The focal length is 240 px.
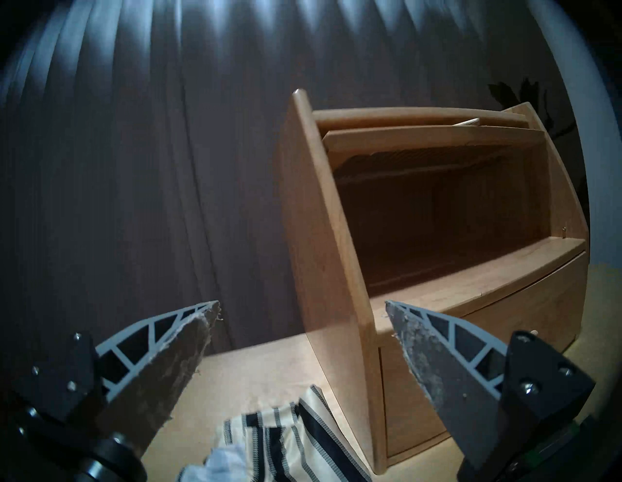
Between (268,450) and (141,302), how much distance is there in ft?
3.17

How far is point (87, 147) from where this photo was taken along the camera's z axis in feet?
2.83

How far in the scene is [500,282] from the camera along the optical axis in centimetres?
21.5

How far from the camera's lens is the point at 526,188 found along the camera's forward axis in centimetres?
34.8

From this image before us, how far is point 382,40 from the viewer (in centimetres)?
113.4

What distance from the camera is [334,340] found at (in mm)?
261

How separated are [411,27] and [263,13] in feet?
2.83

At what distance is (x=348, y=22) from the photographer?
1133 millimetres

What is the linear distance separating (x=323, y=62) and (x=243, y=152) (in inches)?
24.90

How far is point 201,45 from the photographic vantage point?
98.0cm

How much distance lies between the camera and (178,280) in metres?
0.94

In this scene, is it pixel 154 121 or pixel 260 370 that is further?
pixel 154 121

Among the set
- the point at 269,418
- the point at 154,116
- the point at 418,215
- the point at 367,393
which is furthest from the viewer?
the point at 154,116

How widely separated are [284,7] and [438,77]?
3.073 ft

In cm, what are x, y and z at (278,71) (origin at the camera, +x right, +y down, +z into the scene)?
(-14.1, -80.8, 105.8)

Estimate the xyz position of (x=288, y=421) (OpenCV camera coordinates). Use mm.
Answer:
(-22, 207, 246)

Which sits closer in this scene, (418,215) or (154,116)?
(418,215)

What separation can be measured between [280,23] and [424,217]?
4.083ft

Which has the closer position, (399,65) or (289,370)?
(289,370)

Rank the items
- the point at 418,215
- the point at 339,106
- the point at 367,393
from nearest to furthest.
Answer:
1. the point at 367,393
2. the point at 418,215
3. the point at 339,106

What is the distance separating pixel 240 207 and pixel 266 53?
0.78 meters

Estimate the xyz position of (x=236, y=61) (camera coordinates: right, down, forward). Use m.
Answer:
(-0.338, -0.847, 1.017)

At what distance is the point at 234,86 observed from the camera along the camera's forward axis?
1016mm
